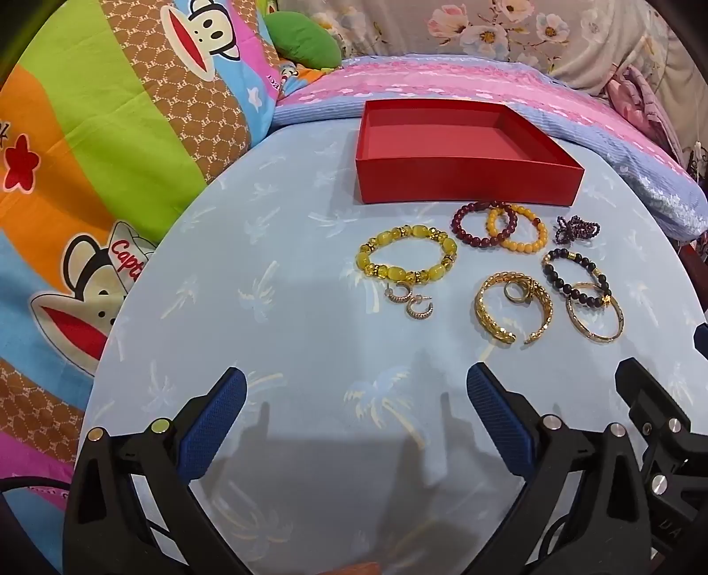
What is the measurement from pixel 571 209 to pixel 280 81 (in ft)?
2.119

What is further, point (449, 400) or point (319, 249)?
point (319, 249)

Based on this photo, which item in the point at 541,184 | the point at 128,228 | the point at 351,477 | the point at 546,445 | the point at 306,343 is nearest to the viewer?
the point at 546,445

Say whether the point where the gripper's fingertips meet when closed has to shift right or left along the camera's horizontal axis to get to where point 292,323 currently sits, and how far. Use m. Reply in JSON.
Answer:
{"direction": "left", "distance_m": 0.043}

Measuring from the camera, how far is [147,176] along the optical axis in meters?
0.245

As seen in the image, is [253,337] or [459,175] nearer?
[253,337]

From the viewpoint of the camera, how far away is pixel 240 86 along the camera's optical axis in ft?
1.155

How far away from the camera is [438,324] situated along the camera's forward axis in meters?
0.171

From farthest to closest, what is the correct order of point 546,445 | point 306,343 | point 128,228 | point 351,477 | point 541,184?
1. point 128,228
2. point 541,184
3. point 306,343
4. point 351,477
5. point 546,445

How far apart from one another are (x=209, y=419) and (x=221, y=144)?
16.04 inches

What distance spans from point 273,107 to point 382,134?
27.0cm

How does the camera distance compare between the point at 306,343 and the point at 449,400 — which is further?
the point at 306,343

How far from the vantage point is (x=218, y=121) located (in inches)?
12.78

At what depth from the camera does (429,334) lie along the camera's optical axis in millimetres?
167

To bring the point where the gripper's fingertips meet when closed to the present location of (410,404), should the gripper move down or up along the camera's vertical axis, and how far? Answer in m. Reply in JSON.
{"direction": "down", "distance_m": 0.031}

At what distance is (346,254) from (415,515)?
0.192 meters

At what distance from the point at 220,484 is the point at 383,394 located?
0.388 ft

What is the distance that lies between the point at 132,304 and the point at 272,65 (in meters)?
0.628

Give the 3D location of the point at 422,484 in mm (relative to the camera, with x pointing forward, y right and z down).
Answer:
(111, 36, 103)

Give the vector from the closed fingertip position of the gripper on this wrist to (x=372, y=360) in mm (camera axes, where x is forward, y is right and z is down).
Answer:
(32, 11, 10)

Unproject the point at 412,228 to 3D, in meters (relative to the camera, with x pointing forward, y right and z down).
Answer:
(0.222, 0.049, -0.050)

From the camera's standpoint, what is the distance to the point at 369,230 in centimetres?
23.5

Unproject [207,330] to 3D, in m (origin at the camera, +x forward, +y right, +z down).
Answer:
(0.192, -0.117, 0.034)

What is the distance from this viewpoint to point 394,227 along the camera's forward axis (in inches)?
9.24

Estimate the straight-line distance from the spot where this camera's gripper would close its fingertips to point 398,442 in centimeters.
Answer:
5.5

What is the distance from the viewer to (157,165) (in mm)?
253

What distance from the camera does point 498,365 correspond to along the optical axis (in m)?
0.145
